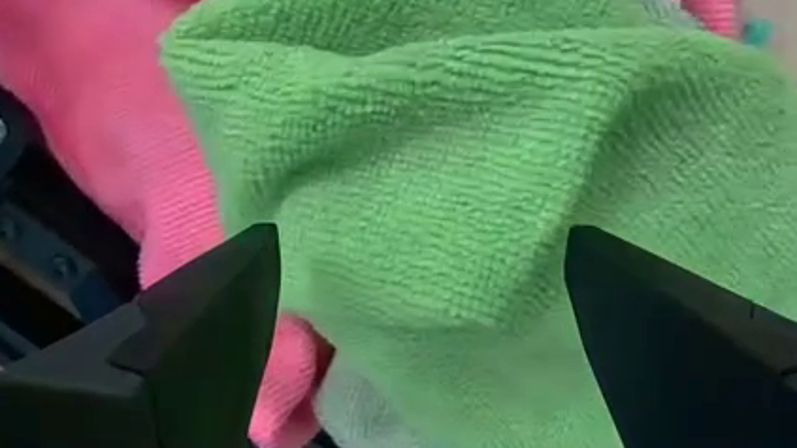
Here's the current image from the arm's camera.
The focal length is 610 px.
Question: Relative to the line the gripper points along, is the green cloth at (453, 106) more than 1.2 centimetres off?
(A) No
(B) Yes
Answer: (B) Yes

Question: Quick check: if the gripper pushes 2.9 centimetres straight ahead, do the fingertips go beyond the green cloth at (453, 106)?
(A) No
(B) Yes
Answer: (B) Yes

